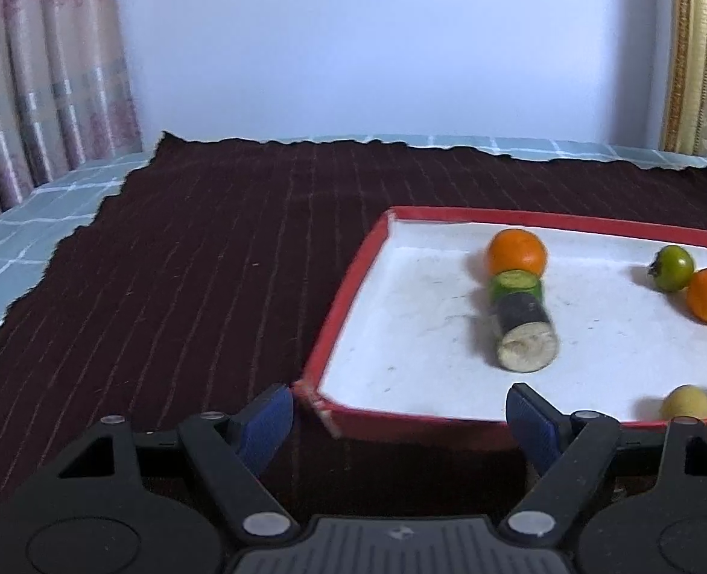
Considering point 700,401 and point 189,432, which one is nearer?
point 189,432

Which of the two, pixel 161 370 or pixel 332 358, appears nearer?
pixel 332 358

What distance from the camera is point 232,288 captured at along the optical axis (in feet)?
1.08

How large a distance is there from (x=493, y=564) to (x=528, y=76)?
0.89 metres

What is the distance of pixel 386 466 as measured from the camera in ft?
0.65

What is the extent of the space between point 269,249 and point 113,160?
0.55 m

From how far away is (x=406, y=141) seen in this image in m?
0.61

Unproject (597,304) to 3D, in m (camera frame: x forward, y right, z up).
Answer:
(0.275, 0.165, -0.012)

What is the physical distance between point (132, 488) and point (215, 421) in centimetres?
3.6

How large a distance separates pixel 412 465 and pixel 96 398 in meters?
0.19

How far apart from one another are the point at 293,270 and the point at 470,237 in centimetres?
13.7

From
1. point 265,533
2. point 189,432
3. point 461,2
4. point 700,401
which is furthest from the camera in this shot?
point 461,2

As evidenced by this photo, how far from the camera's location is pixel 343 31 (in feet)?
2.65

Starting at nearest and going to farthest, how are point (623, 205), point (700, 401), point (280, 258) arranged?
point (700, 401), point (280, 258), point (623, 205)

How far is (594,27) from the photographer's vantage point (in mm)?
652

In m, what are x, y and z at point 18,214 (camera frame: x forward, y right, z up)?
(0.554, -0.526, 0.109)

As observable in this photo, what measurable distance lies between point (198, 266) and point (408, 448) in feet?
0.79

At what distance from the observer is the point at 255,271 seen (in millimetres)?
347

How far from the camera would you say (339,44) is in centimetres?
82.3

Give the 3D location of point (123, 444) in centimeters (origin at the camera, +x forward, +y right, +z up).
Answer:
(8.2, -4.9, -3.2)

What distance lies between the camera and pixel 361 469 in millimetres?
197

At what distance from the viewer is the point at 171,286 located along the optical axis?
0.34 meters

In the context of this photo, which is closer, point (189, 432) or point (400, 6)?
point (189, 432)
